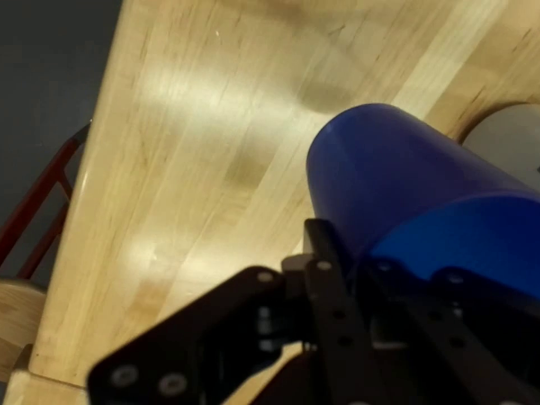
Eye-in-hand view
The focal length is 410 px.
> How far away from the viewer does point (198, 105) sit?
278 millimeters
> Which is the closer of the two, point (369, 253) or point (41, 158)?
Point (369, 253)
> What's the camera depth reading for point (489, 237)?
174 millimeters
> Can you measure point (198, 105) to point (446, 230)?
175 millimeters
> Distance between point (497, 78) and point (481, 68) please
14 millimeters
